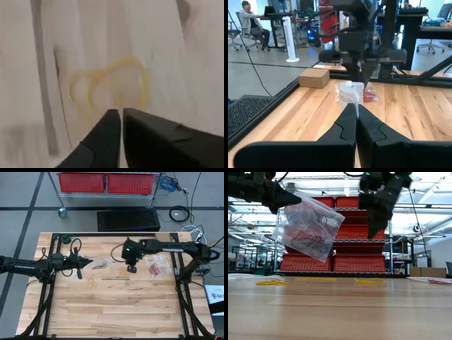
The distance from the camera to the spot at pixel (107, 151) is 7.1 centimetres.
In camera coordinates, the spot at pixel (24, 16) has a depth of 24.3 centimetres.
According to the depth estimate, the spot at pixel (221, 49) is 23.3 centimetres from the camera.
